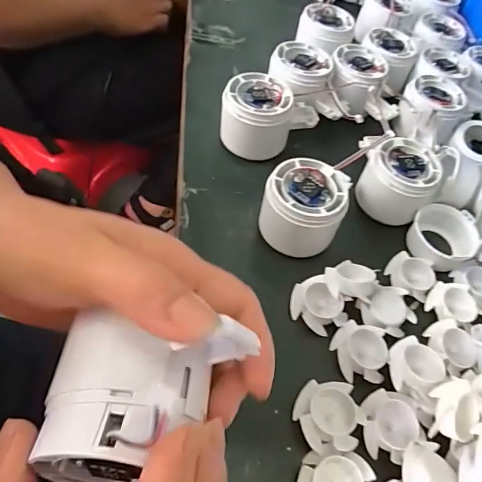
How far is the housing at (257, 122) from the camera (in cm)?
36.3
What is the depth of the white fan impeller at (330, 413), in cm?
25.2
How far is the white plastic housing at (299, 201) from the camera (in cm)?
31.2
